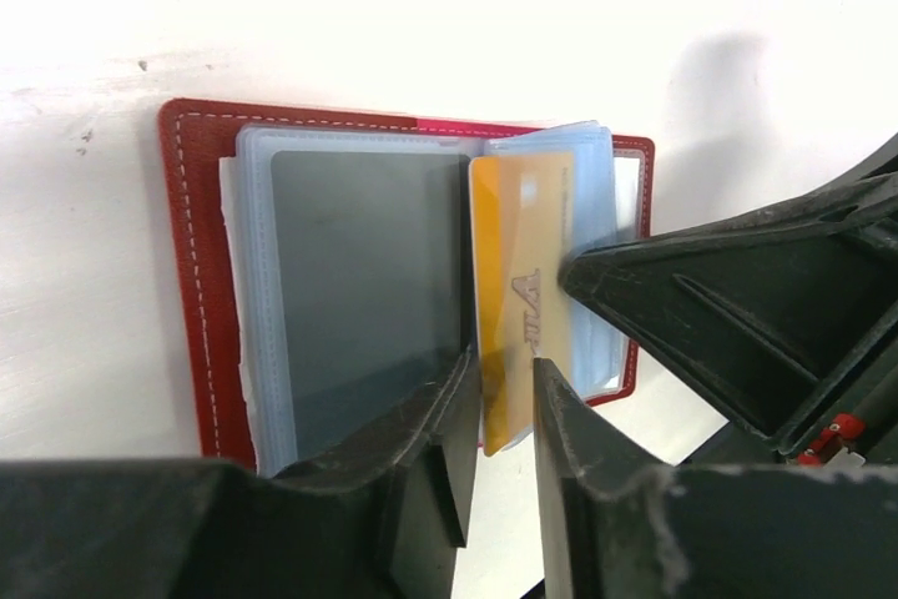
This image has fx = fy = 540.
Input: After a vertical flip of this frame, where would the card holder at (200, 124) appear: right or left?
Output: left
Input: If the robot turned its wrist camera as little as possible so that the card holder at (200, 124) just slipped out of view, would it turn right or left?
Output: right
